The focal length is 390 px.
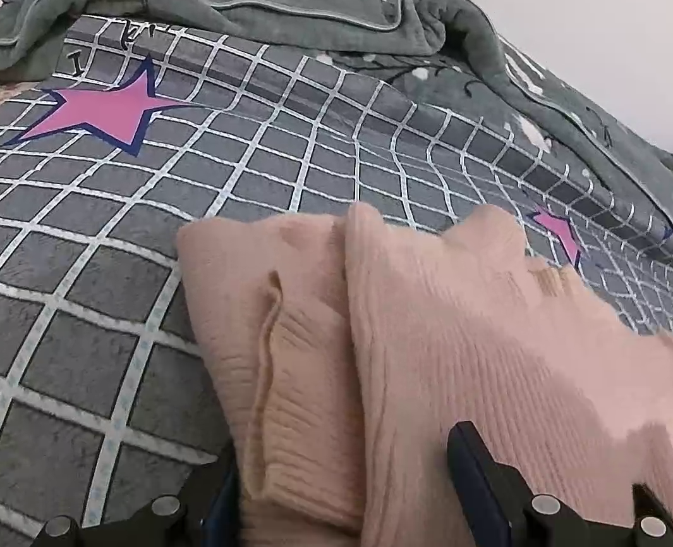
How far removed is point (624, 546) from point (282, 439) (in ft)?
0.291

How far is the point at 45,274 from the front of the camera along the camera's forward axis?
0.129m

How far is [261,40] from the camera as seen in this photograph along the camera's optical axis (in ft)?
1.201

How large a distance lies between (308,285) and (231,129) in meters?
0.204

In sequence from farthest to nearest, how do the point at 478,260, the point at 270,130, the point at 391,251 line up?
1. the point at 270,130
2. the point at 478,260
3. the point at 391,251

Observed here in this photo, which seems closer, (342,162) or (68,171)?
(68,171)

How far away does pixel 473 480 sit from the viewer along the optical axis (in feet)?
0.268

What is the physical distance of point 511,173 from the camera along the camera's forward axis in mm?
436

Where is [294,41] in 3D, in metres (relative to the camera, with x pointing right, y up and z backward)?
(-0.049, 0.261, -0.376)

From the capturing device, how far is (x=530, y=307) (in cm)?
19.9

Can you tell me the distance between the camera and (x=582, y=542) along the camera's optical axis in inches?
2.03

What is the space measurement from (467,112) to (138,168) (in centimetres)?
35.2

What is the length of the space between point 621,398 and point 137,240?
26.4cm

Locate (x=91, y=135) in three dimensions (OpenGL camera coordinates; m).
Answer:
(-0.176, 0.106, -0.229)

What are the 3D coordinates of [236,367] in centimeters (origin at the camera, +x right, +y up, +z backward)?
(-2.9, -2.6, -10.7)

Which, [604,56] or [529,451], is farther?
[604,56]

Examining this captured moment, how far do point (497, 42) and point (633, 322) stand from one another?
370mm

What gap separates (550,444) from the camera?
0.114 metres

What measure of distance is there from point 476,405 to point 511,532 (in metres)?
0.059

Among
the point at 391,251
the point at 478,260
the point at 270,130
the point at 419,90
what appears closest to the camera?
the point at 391,251

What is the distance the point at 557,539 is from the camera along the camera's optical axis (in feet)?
0.178

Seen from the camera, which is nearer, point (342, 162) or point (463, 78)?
point (342, 162)

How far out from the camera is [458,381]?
4.85 inches
